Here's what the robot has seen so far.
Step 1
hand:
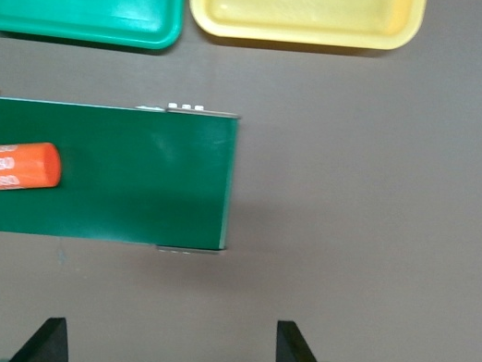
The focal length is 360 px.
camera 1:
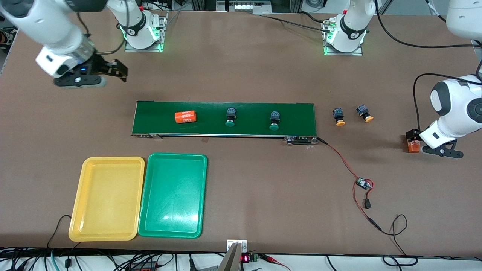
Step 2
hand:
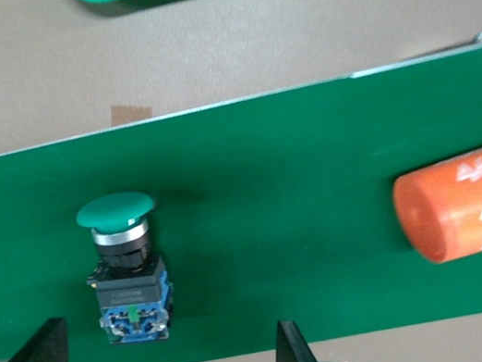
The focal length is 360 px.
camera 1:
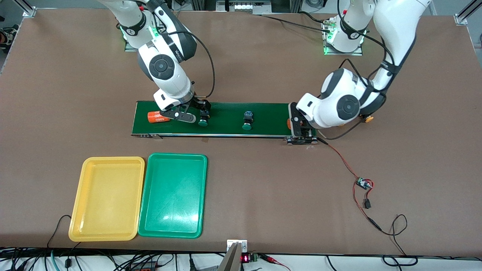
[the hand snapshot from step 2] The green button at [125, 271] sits 39 mm from the gripper's fingertips.
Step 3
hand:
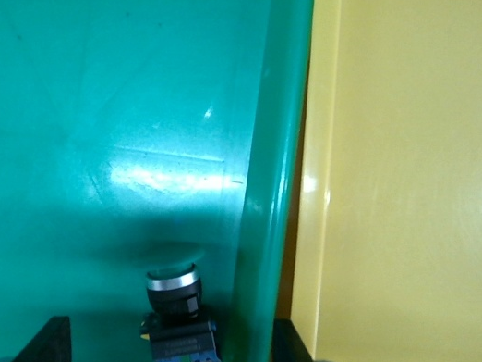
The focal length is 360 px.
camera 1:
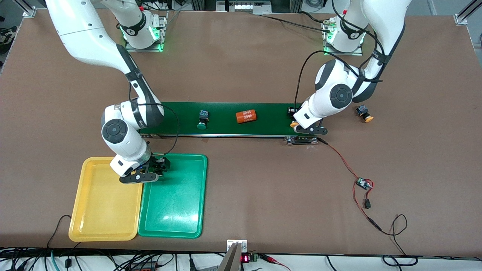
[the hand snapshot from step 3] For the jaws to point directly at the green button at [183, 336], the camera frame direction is down.
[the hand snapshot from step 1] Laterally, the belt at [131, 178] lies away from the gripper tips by 62 mm to the left.
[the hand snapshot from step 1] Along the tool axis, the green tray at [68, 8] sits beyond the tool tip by 287 mm.
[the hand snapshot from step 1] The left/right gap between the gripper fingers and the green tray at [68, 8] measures 140 mm to the left.
